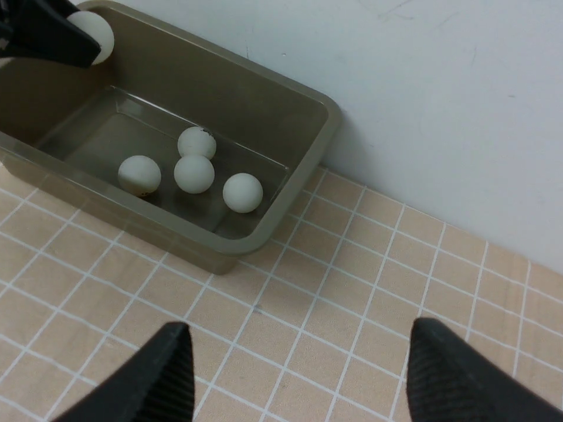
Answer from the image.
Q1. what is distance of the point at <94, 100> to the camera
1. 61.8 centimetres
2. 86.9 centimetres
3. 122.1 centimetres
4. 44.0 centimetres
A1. 1

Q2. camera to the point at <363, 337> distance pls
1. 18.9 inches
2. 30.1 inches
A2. 1

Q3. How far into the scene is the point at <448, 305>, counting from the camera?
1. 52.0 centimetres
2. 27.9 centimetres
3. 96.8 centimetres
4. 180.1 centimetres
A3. 1

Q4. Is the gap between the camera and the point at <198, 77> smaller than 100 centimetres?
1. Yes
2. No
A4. 1

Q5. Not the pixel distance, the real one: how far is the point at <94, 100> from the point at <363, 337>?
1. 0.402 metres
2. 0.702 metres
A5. 1

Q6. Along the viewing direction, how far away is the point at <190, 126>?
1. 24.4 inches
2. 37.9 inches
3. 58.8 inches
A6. 1

